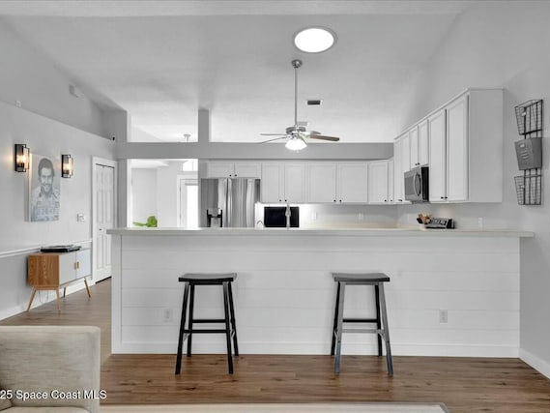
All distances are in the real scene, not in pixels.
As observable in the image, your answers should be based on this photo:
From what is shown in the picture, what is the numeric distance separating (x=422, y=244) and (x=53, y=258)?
4207 millimetres

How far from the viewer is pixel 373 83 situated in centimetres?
581

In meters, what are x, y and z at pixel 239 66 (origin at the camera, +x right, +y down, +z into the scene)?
(-0.49, -1.91, 5.40)

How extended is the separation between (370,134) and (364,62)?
2699 mm

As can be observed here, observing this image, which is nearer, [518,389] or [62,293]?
[518,389]

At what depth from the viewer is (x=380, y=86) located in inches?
232

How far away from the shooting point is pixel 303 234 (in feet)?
10.7

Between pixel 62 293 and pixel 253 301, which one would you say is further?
pixel 62 293

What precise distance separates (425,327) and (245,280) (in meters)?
1.55

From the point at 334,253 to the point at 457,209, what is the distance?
6.13ft

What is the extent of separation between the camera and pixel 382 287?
2.94 metres

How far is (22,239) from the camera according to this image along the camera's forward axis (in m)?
4.82

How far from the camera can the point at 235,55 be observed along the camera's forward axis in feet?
17.0

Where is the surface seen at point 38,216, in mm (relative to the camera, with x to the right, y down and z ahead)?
(-2977, 122, 5041)

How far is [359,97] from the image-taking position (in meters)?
6.18

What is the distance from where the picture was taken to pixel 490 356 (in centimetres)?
316

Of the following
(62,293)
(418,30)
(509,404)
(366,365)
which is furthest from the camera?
(62,293)

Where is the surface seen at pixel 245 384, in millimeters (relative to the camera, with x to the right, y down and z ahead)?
(-204, 1217, 2703)

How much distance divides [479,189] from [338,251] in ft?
4.40

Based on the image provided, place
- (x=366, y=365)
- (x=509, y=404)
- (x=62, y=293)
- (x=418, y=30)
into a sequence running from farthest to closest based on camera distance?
(x=62, y=293)
(x=418, y=30)
(x=366, y=365)
(x=509, y=404)

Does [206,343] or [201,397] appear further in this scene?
[206,343]

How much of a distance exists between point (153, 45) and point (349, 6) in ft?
8.12

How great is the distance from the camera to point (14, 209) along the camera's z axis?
4.66 meters
